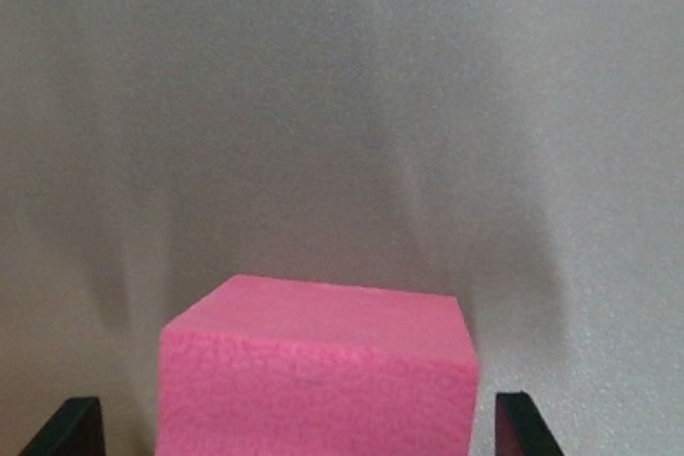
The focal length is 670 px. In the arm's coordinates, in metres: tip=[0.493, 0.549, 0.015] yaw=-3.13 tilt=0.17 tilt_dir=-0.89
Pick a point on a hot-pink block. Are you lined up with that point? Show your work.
Hot-pink block: pixel (315, 419)
Going straight down, the gripper lands at: (300, 405)
Error right in the image ≈ 0.009 m
Error up in the image ≈ 0.012 m, after correcting for the viewing angle (in raw pixels, the point is below the landing spot)
Image right, in the arm's axes = (cos(yaw), sin(yaw)) = (cos(-3.13), sin(-3.13)) = (-1.000, -0.012)
Image up, in the arm's axes = (-sin(yaw), cos(yaw)) = (0.012, -1.000)
Move = error right × image right + error up × image up = 0.009 × (-1.000, -0.012) + 0.012 × (0.012, -1.000) = (-0.009, -0.012) m
Goal = tip + move = (0.493, 0.549) + (-0.009, -0.012) = (0.484, 0.537) m
Distance to move = √((-0.009)² + (-0.012)²) = 0.015 m
Lined up (within 0.02 m)? 0.015 < 0.02, so yes
